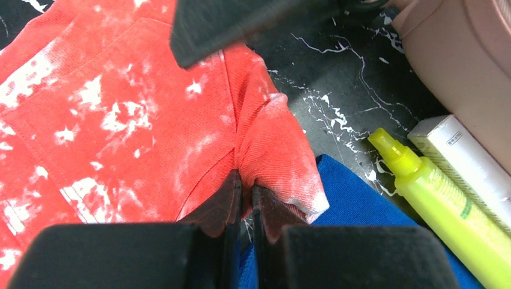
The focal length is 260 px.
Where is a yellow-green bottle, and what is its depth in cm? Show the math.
Location: (476, 240)
Opposite edges: (427, 223), (461, 192)
Span in the image = √((461 - 427)² + (223 - 192)²) = 46 px
Physical span ≈ 3.5 cm
Distance from the camera = focal length · physical span / span in the image = 260 · 3.5 / 46 = 19.8 cm
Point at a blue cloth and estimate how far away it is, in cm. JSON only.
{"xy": [361, 208], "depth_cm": 21.6}
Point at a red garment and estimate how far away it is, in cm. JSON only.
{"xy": [130, 129], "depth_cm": 18.6}
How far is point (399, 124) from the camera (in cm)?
23.6
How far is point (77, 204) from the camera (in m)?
0.188
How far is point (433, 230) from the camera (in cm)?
21.2
